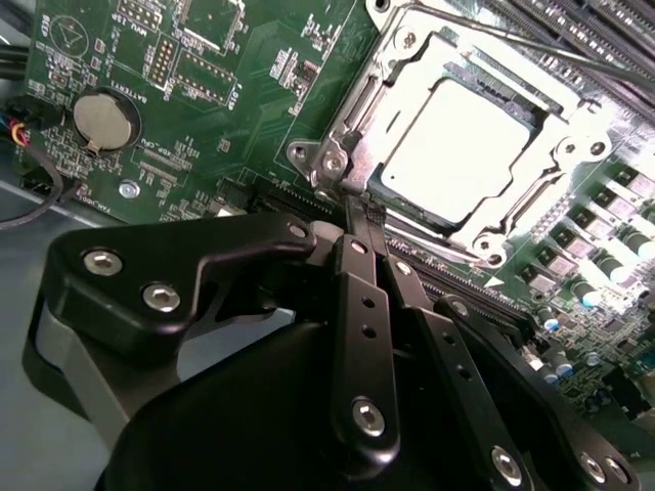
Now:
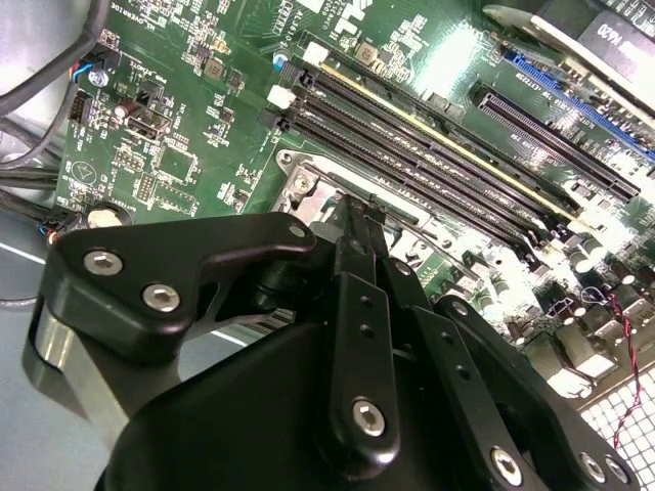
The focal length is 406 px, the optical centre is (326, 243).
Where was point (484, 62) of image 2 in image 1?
out of view
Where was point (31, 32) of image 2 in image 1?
out of view
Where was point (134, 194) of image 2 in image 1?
[145, 74]
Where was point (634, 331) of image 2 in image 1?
out of view
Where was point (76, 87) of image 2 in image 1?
out of view
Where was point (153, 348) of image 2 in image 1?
on the gripper
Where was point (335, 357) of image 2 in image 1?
on the gripper
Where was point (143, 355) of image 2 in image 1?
on the gripper
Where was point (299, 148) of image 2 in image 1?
out of view
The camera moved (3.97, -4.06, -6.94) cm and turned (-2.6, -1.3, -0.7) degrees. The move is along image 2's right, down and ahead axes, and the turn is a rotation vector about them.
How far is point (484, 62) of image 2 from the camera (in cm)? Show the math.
In image 1: out of view, so can't triangulate
Depth ≈ 16.4 cm
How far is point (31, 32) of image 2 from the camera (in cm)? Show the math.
In image 1: out of view, so can't triangulate
Depth ≈ 17.9 cm
